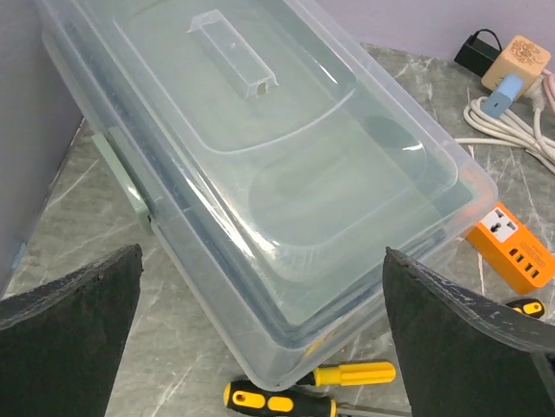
From the camera's viewpoint, the closer of pixel (37,213) and pixel (4,16) is pixel (4,16).
Pixel (69,18) sits 12.5 inches from the camera.
The range from the camera to pixel (433,295) is 3.9 inches.
